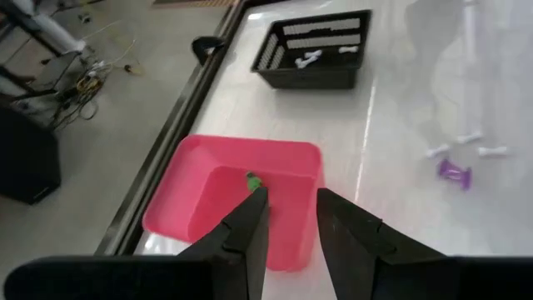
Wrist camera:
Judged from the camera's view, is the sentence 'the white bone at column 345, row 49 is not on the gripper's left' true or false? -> true
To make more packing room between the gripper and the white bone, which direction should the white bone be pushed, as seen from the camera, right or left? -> right
